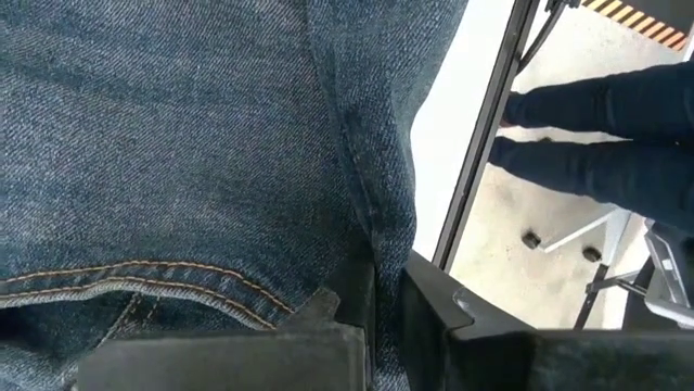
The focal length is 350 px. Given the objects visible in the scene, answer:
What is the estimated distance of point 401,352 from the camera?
87mm

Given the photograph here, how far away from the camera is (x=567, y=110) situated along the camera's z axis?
2.683 feet

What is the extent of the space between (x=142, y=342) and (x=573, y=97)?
3.191ft

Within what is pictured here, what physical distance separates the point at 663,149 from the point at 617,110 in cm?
11.9

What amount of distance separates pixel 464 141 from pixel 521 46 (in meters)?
0.079

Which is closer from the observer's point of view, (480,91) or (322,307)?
(322,307)

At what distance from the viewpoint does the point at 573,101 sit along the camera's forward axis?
804 millimetres

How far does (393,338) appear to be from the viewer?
3.58 inches

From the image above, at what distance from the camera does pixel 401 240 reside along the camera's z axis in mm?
94

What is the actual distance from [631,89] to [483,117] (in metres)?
0.631

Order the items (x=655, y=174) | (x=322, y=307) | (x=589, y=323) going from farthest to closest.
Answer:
1. (x=589, y=323)
2. (x=655, y=174)
3. (x=322, y=307)

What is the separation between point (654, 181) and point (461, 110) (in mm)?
575

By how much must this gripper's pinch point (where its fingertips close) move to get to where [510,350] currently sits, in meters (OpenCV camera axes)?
(0.008, -0.002, -0.071)

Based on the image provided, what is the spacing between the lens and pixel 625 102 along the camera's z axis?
0.689 m

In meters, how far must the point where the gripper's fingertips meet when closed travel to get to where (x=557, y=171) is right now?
0.854

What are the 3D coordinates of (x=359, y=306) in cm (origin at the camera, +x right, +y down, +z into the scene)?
(0.2, 2.0, 6.6)

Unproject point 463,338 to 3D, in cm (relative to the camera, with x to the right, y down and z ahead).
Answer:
(1.7, 2.1, 5.4)

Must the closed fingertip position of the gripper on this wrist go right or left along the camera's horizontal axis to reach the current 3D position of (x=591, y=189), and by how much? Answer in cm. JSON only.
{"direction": "right", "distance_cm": 50.5}

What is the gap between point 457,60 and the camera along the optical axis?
25.3 centimetres

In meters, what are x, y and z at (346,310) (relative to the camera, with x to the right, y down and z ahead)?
(-0.001, 0.020, 0.064)

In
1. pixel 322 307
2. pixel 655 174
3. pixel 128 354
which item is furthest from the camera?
pixel 655 174

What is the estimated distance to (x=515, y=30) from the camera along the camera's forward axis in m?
0.254

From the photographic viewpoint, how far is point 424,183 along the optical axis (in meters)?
0.272

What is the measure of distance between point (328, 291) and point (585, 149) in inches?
34.69

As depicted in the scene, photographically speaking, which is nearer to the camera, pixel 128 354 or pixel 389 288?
pixel 128 354

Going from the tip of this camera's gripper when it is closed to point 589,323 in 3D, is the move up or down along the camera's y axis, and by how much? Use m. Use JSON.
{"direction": "down", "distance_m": 0.506}

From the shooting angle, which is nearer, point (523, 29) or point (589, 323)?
point (523, 29)
